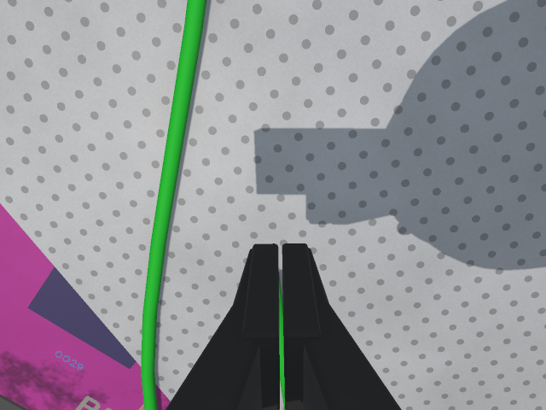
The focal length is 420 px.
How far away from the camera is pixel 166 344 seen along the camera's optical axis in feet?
0.583

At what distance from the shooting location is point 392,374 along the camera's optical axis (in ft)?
0.579

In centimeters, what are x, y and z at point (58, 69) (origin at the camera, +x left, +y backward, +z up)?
(7.0, -13.7, 4.4)

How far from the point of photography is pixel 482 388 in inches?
6.95

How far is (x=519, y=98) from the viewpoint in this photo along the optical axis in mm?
132

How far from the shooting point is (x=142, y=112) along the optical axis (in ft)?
0.461

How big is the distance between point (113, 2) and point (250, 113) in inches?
2.09

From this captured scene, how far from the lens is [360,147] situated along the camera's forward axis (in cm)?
14.1

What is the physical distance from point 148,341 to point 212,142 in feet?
0.285

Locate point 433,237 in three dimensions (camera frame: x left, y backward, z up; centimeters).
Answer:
(-5.8, -15.2, -1.2)

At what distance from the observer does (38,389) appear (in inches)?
7.60

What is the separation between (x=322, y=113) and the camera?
0.450ft

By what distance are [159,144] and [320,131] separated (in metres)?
0.055

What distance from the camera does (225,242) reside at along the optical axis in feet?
0.516

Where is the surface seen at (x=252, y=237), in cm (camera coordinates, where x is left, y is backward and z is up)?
(0.7, -15.6, -1.2)

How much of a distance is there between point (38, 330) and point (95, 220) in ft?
0.206

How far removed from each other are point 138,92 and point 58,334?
4.42 inches
